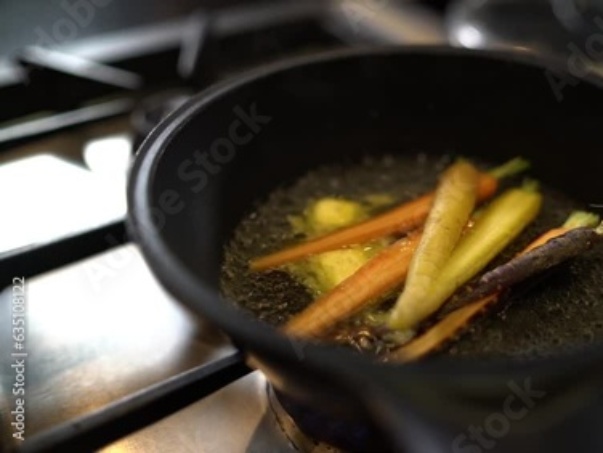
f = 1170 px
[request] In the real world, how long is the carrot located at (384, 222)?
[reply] I'd put the carrot located at (384, 222) at 14.0 centimeters.
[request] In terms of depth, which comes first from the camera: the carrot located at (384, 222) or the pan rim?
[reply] Should be the pan rim.
